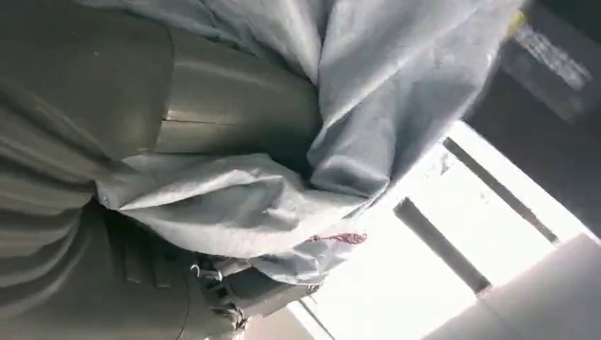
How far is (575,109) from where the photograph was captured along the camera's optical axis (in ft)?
0.767

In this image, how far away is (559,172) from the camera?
243 mm

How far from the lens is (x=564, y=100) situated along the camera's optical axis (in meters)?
0.236

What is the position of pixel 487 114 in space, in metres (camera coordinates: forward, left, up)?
(0.260, -0.160, 0.049)

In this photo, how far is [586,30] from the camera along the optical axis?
22.6cm

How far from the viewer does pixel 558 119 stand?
0.785ft

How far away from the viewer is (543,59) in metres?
0.239

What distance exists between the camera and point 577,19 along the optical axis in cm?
22.8

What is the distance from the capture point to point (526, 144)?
0.251m

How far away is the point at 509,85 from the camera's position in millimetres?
251

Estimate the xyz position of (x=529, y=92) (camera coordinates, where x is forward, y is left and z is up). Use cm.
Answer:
(24.5, -18.5, 6.4)
